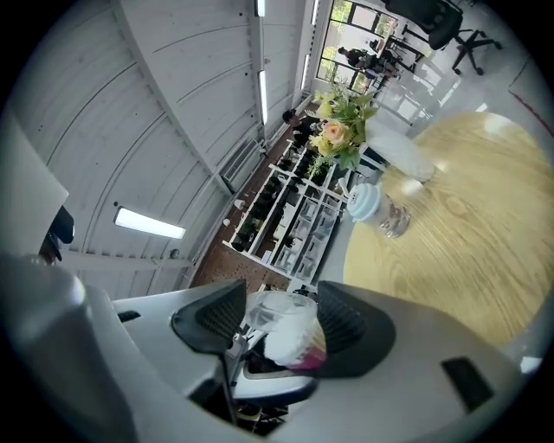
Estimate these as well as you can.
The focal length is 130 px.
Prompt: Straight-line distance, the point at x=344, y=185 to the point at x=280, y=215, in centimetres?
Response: 255.5 cm

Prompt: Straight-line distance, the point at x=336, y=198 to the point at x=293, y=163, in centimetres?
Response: 128.8 cm

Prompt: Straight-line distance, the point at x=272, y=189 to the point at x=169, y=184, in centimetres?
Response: 190.8 cm

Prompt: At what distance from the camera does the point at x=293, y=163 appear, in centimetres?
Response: 299.3 cm

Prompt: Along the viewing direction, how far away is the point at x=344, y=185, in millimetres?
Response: 266 mm

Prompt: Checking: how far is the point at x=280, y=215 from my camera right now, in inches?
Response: 110.8 in

